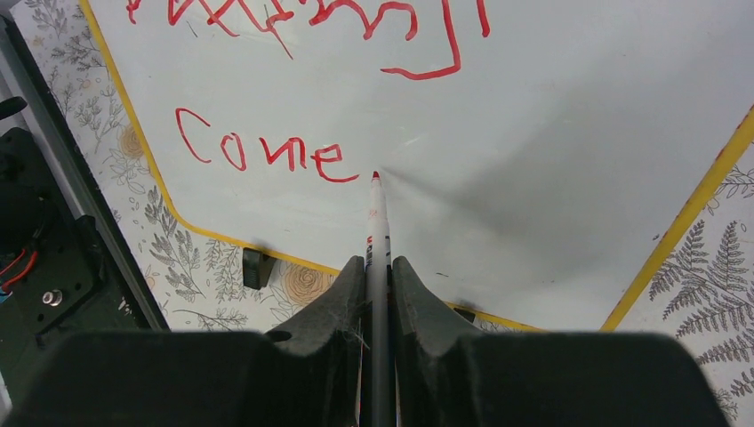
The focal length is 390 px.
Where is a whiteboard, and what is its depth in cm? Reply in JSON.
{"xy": [541, 115], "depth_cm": 15.1}
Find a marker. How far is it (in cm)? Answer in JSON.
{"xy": [381, 351], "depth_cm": 10.4}
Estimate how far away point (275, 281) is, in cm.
29.2
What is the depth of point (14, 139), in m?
0.37
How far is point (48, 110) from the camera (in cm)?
38.2
